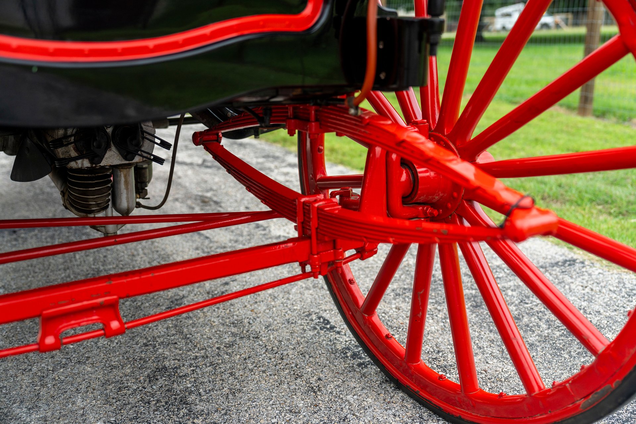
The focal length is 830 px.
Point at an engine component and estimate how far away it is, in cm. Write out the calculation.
Pixel: (99, 145)
Endpoints: (33, 140), (169, 144)
Span in the image = sqrt((169 - 33)^2 + (144 - 140)^2) = 136 px
Physical span: about 33.3 cm
Distance = focal length * physical span / span in the image = 830 * 33.3 / 136 = 203.2 cm
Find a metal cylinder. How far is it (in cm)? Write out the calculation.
Pixel: (123, 189)
Endpoints: (123, 166), (124, 215)
Span in the image = sqrt((124 - 123)^2 + (215 - 166)^2) = 49 px
Physical span: about 13.0 cm
Distance = focal length * physical span / span in the image = 830 * 13.0 / 49 = 220.2 cm
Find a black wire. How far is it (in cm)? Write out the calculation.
Pixel: (170, 169)
Endpoints: (154, 210), (184, 113)
Span in the image = sqrt((184 - 154)^2 + (210 - 113)^2) = 102 px
Physical span: about 26.9 cm
Distance = focal length * physical span / span in the image = 830 * 26.9 / 102 = 218.9 cm
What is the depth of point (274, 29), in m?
1.474
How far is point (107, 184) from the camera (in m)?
2.192
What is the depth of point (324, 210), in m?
1.685
